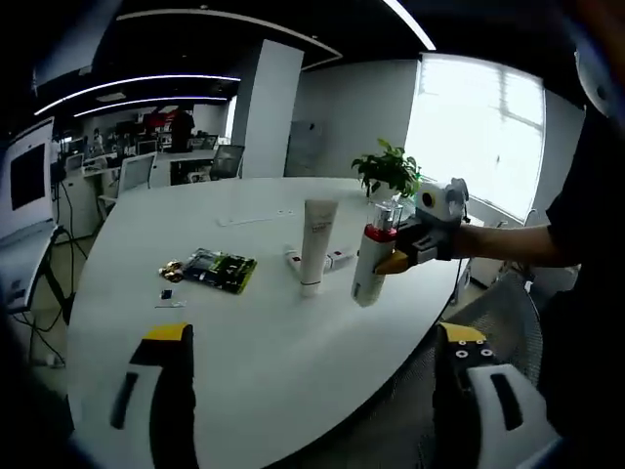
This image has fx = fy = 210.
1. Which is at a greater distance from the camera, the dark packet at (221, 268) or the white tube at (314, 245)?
I'd go with the dark packet.
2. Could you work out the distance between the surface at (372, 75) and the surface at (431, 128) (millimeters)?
Somewhere around 1292mm.
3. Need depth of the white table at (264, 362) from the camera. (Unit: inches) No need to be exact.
Depth: 9in.
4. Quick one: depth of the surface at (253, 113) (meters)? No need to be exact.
I'd estimate 2.47m.
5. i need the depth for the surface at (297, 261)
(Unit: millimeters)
434mm from the camera.
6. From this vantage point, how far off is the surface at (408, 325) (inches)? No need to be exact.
13in.
